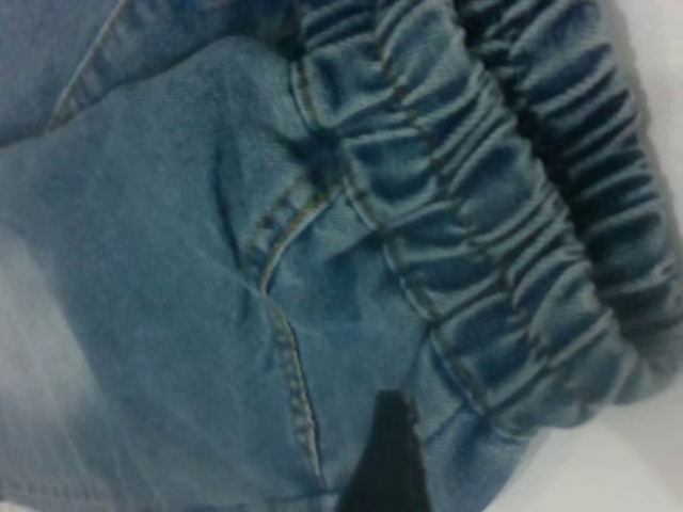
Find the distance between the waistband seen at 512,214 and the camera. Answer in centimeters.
14
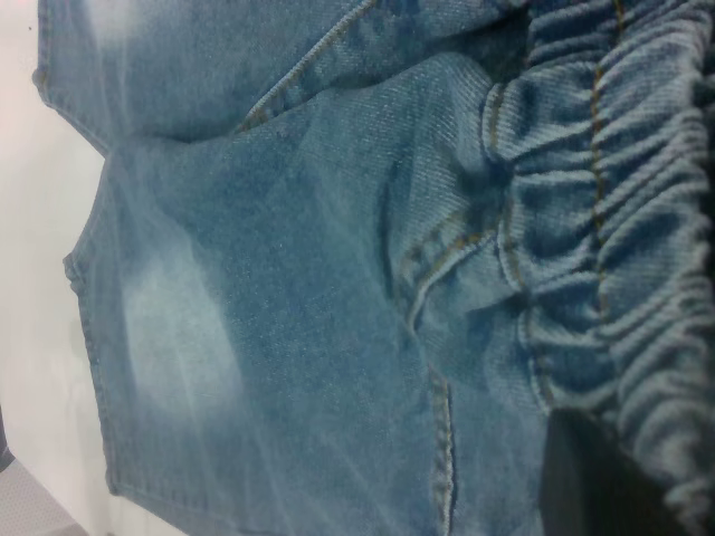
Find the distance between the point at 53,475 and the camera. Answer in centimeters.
64
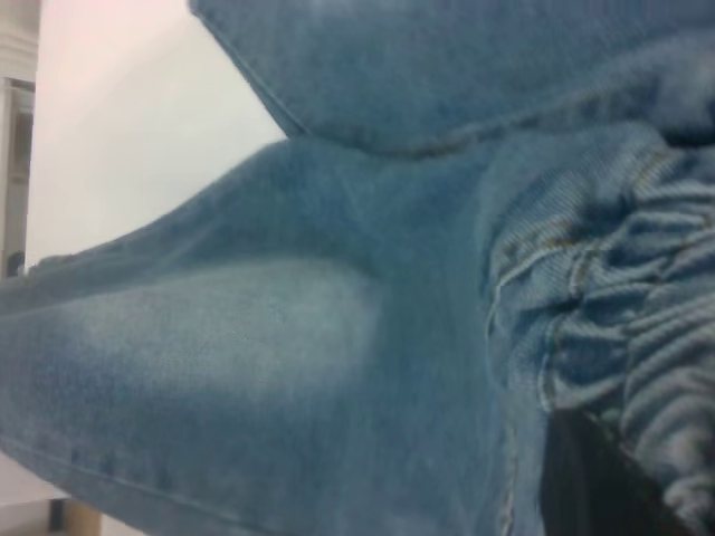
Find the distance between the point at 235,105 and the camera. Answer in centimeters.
46
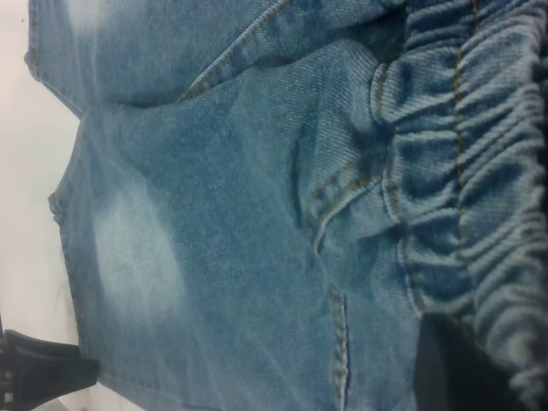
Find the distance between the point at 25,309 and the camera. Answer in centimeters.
65
